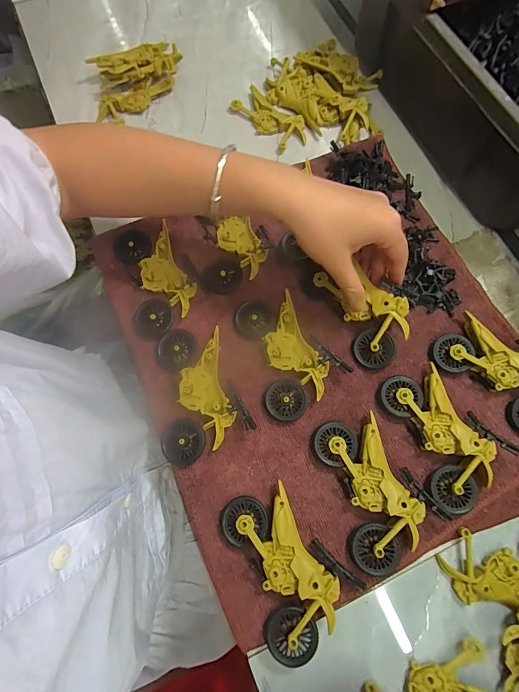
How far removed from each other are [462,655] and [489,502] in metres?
0.11

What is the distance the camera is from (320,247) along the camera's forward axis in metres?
0.26

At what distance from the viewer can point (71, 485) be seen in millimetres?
207

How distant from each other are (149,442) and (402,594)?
253 millimetres

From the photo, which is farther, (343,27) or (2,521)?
(343,27)

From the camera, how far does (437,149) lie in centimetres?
37.2

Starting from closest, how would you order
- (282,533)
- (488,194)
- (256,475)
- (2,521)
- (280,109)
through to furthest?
(2,521)
(282,533)
(256,475)
(488,194)
(280,109)

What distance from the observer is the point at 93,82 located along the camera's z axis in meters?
0.42

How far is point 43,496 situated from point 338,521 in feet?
0.71

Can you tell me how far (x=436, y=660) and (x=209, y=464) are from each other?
0.746ft

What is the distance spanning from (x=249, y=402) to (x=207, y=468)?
6.6 cm

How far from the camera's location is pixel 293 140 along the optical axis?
1.298ft

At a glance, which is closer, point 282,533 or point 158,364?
point 282,533

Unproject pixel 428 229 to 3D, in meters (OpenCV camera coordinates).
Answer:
(0.174, -0.119, 0.348)

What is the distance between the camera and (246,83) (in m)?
0.42

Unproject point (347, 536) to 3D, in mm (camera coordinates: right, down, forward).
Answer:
(72, 157, 277)

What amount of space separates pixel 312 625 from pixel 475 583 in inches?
5.17

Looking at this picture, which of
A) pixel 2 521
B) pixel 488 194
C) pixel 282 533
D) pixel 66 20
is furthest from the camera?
pixel 66 20

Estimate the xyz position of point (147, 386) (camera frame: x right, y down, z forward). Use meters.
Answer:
(-0.103, 0.037, 0.311)

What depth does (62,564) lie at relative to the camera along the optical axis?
18.9cm

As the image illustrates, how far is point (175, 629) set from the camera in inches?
13.86

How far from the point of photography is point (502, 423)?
0.993ft

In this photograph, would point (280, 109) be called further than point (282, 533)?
Yes
